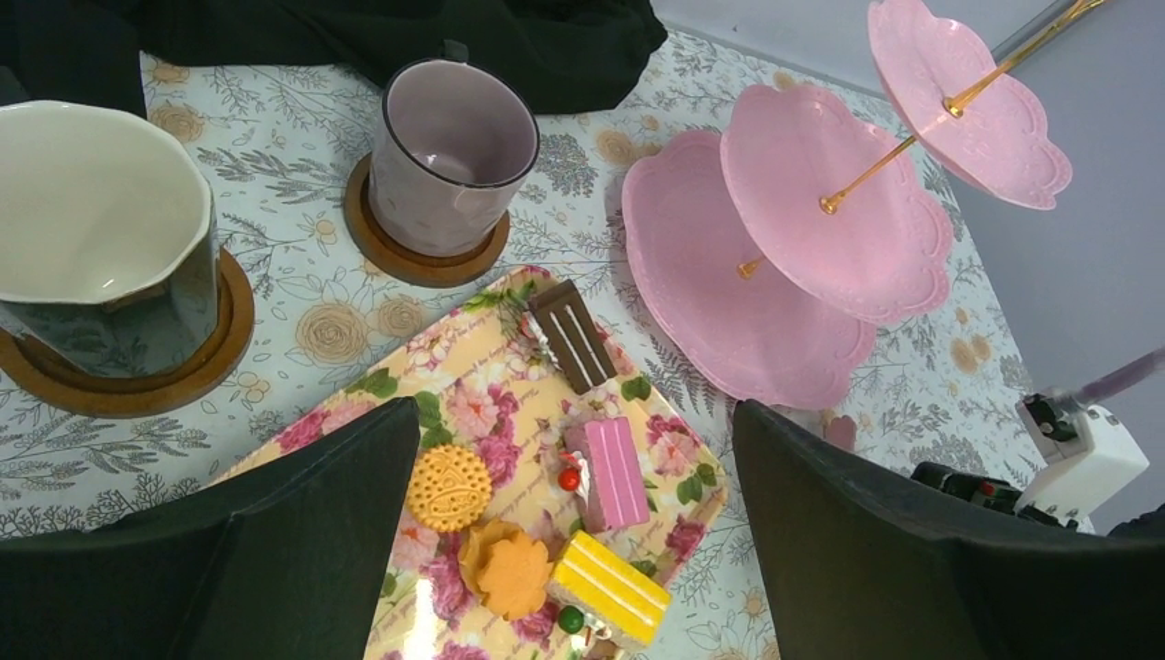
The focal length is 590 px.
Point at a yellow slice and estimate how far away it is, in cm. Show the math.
Position in the image: (609, 585)
Endpoints: (559, 558), (657, 629)
Span in pixels = sqrt((657 - 559)^2 + (629 - 558)^2) = 121 px
Actual span ≈ 6.5 cm
Depth = focal length * actual span / span in pixels = 590 * 6.5 / 121 = 31.7 cm
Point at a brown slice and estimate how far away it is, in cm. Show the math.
Position in the image: (573, 334)
Endpoints: (547, 288), (597, 385)
Span in pixels = sqrt((597 - 547)^2 + (385 - 288)^2) = 109 px
Actual span ≈ 7.2 cm
Depth = focal length * actual span / span in pixels = 590 * 7.2 / 109 = 39.0 cm
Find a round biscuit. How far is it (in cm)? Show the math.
Position in the image: (448, 487)
Endpoints: (439, 532), (462, 446)
Span in pixels = sqrt((462 - 439)^2 + (532 - 446)^2) = 89 px
Actual span ≈ 4.8 cm
Depth = focal length * actual span / span in pixels = 590 * 4.8 / 89 = 31.8 cm
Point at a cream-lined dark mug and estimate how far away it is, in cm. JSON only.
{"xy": [103, 234], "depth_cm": 26.9}
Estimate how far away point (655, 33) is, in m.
0.548
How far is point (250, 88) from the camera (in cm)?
38.3
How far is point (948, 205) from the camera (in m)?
0.738
